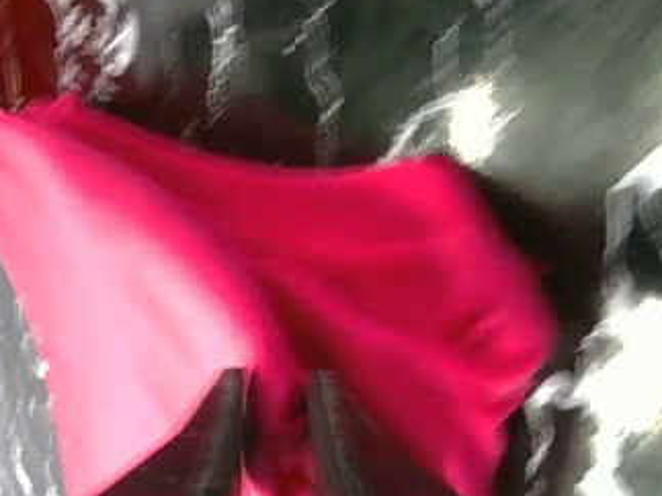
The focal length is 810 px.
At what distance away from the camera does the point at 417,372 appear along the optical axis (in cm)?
16.2

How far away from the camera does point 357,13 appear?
0.587ft

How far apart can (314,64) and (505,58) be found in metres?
0.06

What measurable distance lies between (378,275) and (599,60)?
0.06 meters

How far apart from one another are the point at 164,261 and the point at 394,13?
7.8cm

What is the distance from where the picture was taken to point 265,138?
0.22m

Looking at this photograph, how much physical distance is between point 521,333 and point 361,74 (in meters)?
0.07

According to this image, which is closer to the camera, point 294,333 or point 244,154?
point 294,333

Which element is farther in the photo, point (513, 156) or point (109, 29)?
point (109, 29)

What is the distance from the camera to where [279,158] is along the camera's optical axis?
216 mm

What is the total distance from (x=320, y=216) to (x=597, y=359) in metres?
0.07

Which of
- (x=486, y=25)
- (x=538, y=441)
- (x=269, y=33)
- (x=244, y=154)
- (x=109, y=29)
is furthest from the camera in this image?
(x=109, y=29)

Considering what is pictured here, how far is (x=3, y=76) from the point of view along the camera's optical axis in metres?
0.35

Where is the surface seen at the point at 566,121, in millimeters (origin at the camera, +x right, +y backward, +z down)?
(42, -149, -23)

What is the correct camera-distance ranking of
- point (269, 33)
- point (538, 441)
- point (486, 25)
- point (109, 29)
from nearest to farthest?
point (486, 25), point (538, 441), point (269, 33), point (109, 29)

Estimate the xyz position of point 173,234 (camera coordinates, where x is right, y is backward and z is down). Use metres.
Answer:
(-0.038, -0.193, -0.003)

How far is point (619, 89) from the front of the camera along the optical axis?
0.457ft

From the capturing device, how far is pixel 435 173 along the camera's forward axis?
17.1 cm

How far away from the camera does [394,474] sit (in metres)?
0.09

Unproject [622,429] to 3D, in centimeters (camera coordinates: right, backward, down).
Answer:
(5.7, -15.8, 3.6)

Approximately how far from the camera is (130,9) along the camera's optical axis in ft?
0.82

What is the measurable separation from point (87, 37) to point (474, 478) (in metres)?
0.20

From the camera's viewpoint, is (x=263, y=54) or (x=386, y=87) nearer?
(x=386, y=87)
